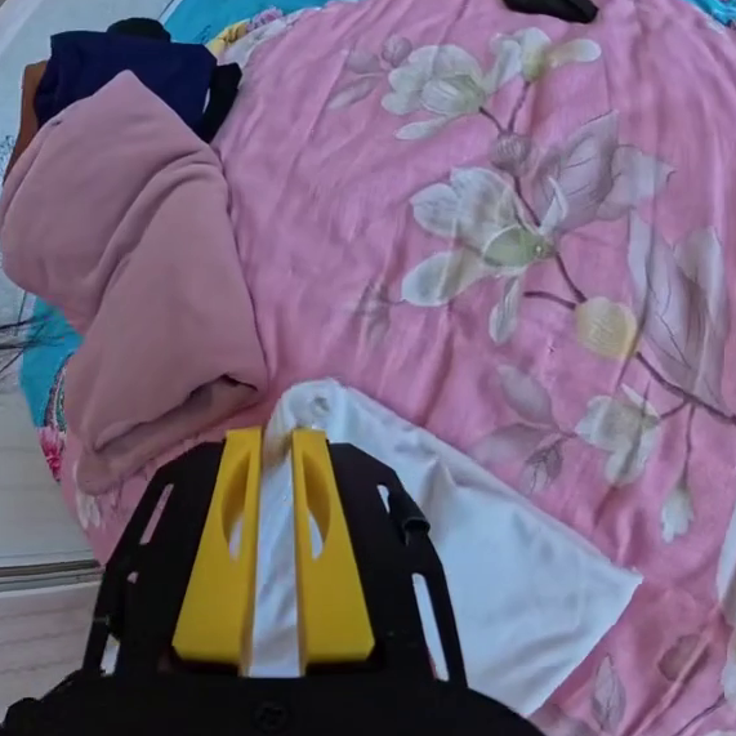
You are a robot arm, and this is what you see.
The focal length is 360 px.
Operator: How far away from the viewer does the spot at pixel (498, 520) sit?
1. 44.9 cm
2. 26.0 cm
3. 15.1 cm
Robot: 3
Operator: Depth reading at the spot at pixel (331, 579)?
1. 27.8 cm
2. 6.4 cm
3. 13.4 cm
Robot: 2
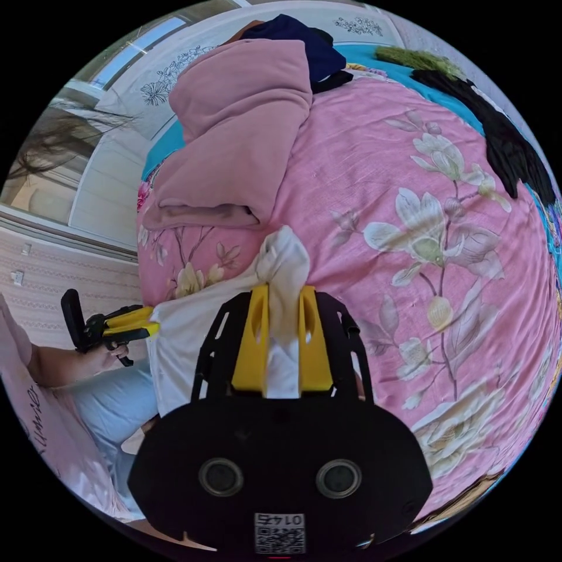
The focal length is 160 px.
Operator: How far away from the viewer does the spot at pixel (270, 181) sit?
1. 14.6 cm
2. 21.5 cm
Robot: 1
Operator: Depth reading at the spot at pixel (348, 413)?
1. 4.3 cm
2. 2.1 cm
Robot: 1
